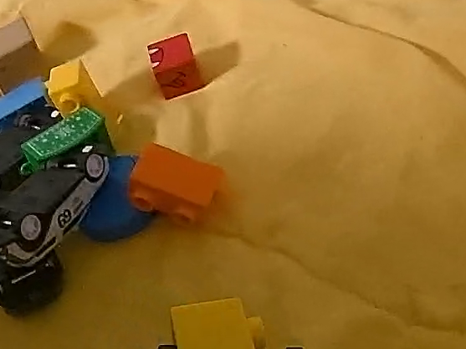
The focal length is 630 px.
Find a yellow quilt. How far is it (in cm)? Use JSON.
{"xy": [406, 174], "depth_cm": 22.6}
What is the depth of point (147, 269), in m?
0.23
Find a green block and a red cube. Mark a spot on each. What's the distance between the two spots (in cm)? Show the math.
Green block: pixel (63, 136), depth ≈ 25.8 cm
Red cube: pixel (173, 65), depth ≈ 27.7 cm
Difference in the image plane ≈ 5.7 cm
Depth difference = 27.7 − 25.8 = 1.9 cm
Total distance = √(difference in the image plane² + depth difference²) = √(5.7² + 1.9²) = 6.0 cm
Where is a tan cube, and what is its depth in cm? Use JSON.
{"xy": [10, 50], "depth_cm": 30.9}
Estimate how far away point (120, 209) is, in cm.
24.3
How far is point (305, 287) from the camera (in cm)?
20.9
